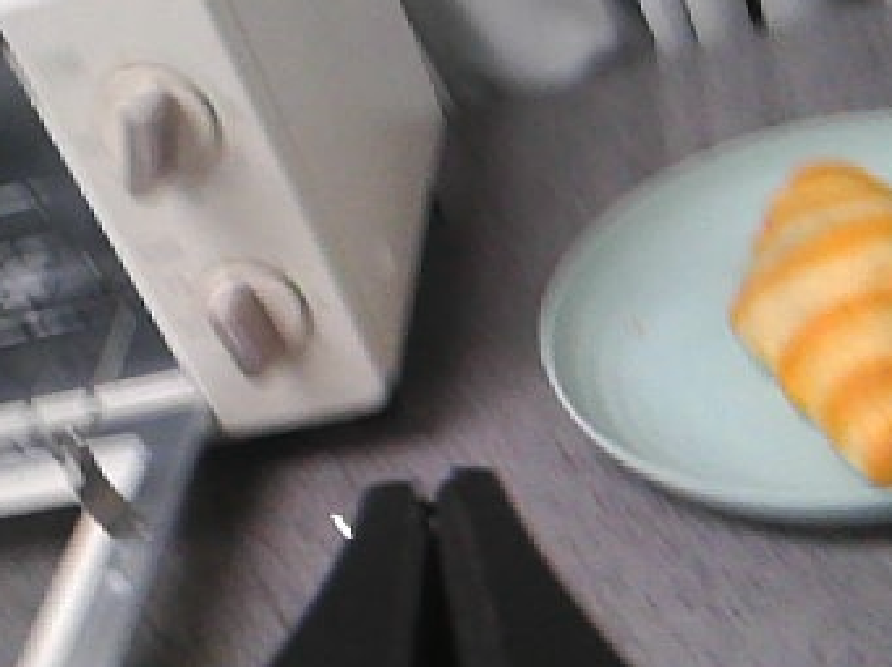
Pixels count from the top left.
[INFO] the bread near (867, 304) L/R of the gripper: right
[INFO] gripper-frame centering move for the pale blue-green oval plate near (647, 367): right: 7.7 cm / down: 13.4 cm
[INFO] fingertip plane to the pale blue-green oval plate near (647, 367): 30.2 cm
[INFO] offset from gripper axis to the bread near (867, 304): right: 12.9 cm / down: 8.5 cm
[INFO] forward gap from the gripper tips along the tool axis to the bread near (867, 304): 24.6 cm
